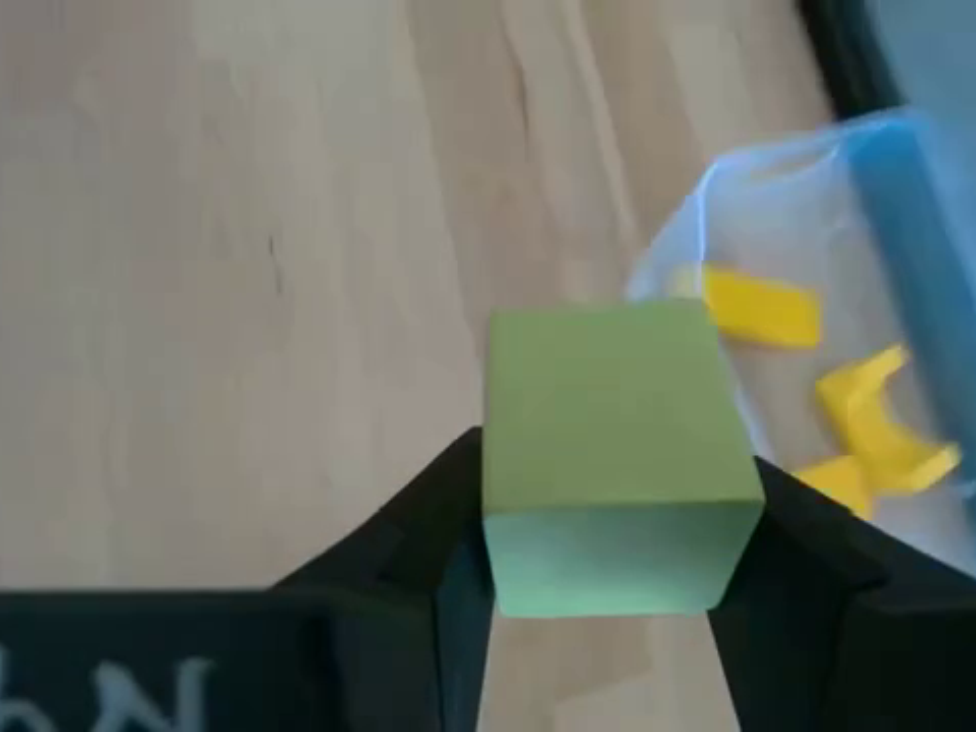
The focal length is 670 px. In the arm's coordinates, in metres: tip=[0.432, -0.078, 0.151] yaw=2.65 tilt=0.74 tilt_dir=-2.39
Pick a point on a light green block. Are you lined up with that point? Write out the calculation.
Light green block: pixel (619, 480)
Going straight down, the gripper lands at: (583, 479)
Gap right in the picture ≈ -0.010 m (as if seen from straight overhead; perspective puts the point's pixel right of the landing spot)
Gap up in the picture ≈ -0.007 m
Picture right, in the arm's axes = (cos(yaw), sin(yaw)) = (cos(2.65), sin(2.65)) = (-0.882, 0.472)
Picture up, in the arm's axes = (-sin(yaw), cos(yaw)) = (-0.472, -0.882)
Move = gap right × picture right + gap up × picture up = -0.010 × (-0.882, 0.472) + (-0.007) × (-0.472, -0.882) = (0.012, 0.001) m
New position = tip + move = (0.432, -0.078) + (0.012, 0.001) = (0.444, -0.077) m
Distance to move = √(0.012² + 0.001²) = 0.012 m
Lined up (within 0.02 m)? 0.012 < 0.02, so yes
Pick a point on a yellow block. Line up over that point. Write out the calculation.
Yellow block: pixel (909, 460)
Going straight down, the gripper lands at: (583, 479)
Gap right in the picture ≈ 0.210 m
Gap up in the picture ≈ 0.040 m
Picture right, in the arm's axes = (cos(yaw), sin(yaw)) = (cos(2.65), sin(2.65)) = (-0.882, 0.472)
Picture up, in the arm's axes = (-sin(yaw), cos(yaw)) = (-0.472, -0.882)
Move = gap right × picture right + gap up × picture up = 0.210 × (-0.882, 0.472) + 0.040 × (-0.472, -0.882) = (-0.204, 0.064) m
New position = tip + move = (0.432, -0.078) + (-0.204, 0.064) = (0.228, -0.014) m
Distance to move = √((-0.204)² + 0.064²) = 0.214 m
Lined up before the move (within 0.02 m)? 0.214 ≥ 0.02, so no
